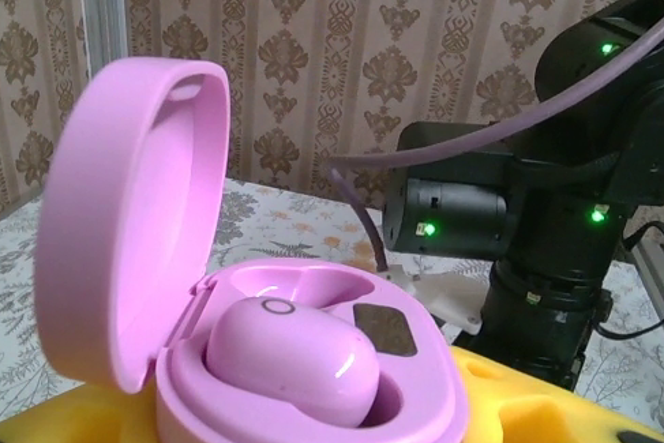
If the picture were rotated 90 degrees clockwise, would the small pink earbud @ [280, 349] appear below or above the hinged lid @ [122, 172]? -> Below
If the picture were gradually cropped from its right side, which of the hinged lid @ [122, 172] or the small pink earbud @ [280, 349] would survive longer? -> The hinged lid
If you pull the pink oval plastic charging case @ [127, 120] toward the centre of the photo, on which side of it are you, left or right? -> Right
